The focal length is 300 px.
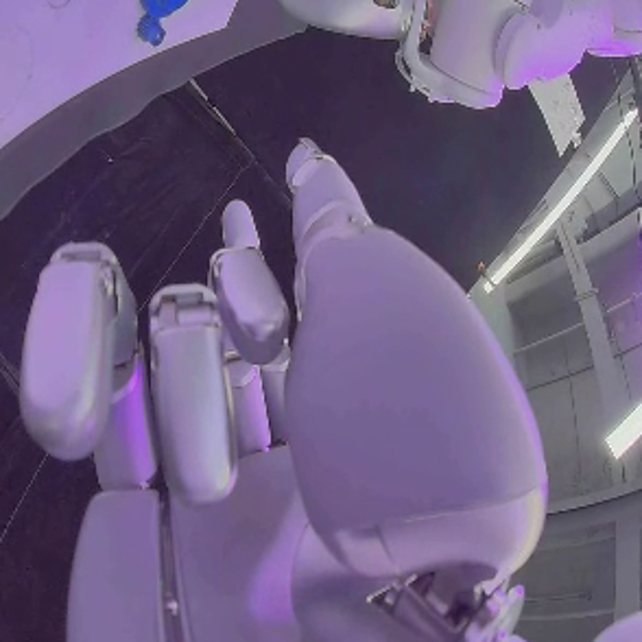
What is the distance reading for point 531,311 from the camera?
2565mm

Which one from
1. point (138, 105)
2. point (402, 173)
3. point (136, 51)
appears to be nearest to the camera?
point (136, 51)

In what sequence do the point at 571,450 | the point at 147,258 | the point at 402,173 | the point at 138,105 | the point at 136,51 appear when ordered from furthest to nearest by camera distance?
the point at 571,450
the point at 402,173
the point at 147,258
the point at 138,105
the point at 136,51

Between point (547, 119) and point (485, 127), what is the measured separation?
0.29 meters

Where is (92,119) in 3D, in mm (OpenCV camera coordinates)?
(-232, -154, 212)

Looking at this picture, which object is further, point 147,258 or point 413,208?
point 413,208

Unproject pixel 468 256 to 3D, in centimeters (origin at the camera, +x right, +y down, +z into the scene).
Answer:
(62.3, -20.4, 113.5)

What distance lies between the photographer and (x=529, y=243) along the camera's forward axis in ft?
7.03

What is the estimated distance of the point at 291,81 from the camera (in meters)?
0.84

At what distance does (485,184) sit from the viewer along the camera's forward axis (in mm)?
990

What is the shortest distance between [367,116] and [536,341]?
8.626 feet

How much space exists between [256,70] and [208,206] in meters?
0.41

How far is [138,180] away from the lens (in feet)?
2.23

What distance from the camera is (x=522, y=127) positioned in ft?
2.86

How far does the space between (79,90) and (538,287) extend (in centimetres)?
337.8

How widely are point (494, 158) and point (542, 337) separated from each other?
2220 mm

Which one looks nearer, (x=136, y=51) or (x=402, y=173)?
(x=136, y=51)

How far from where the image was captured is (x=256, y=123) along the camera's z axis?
90.2 cm

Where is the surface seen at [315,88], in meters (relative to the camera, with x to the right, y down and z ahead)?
(-0.019, -0.618, 0.850)

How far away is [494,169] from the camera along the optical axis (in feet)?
3.14

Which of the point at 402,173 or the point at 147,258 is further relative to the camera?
the point at 402,173

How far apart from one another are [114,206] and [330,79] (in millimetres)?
740

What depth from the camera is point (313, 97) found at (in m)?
0.86
